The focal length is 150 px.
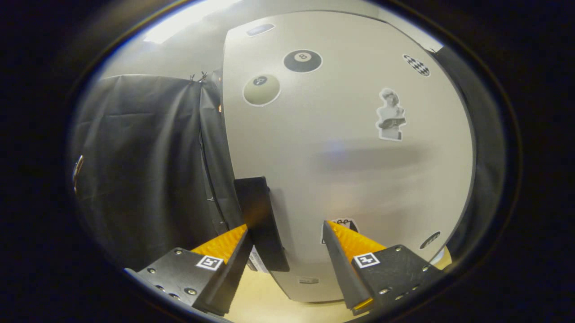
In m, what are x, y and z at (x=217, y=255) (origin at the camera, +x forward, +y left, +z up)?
(0.081, 0.056, -0.077)

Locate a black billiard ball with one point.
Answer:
[302, 60]

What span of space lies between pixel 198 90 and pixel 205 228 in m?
1.07

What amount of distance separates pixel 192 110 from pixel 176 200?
25.71 inches

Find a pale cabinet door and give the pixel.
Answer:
(350, 152)

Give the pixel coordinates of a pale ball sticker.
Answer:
[261,89]

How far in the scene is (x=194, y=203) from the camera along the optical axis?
0.78 m

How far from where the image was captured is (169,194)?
665mm

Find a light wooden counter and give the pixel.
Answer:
[265,303]

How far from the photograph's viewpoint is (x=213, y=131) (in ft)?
2.33

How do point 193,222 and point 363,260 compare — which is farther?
point 193,222

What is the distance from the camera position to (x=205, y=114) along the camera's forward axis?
2.296ft

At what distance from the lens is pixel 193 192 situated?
773 mm

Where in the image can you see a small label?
(308, 280)

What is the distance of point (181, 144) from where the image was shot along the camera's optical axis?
2.274 ft

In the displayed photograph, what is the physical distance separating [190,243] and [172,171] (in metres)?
0.63

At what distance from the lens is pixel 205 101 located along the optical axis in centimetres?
68.0

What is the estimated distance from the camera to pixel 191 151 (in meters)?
0.74

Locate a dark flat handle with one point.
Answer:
(260, 224)

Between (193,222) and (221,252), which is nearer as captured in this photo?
(221,252)

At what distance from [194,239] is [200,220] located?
0.657 feet

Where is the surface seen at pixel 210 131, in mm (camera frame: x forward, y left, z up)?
(713, 459, 233)
